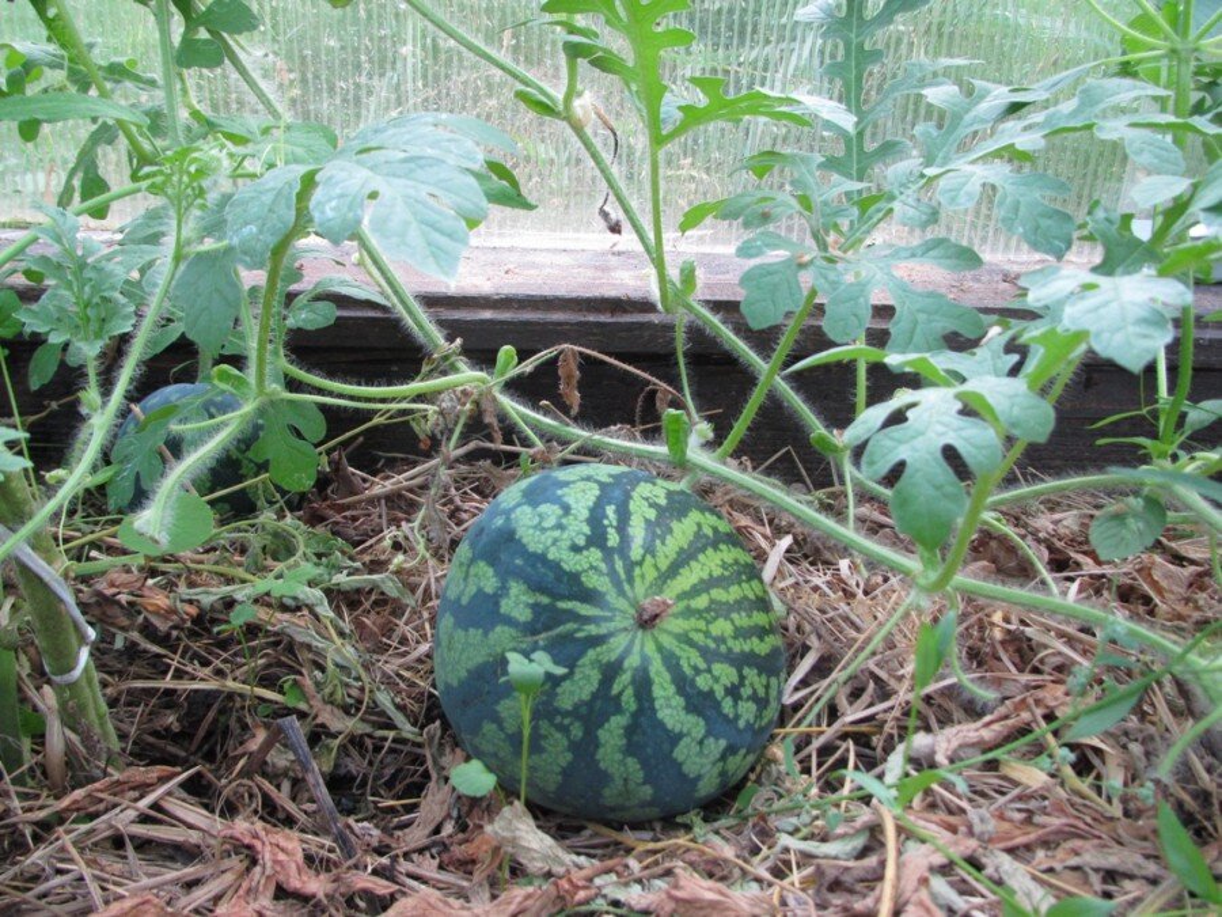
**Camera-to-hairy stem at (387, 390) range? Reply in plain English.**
It's roughly 98.0cm from the lens.

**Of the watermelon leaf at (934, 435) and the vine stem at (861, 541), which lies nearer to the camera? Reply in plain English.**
The watermelon leaf is nearer.

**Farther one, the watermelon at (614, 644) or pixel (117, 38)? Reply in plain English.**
Pixel (117, 38), by depth.

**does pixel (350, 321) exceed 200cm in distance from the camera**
No

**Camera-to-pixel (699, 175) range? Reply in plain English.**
I'd say 135.2cm.

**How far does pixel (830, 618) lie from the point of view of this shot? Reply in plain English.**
I'd estimate 106.0cm.

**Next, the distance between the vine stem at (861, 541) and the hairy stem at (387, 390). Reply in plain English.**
~32.6cm

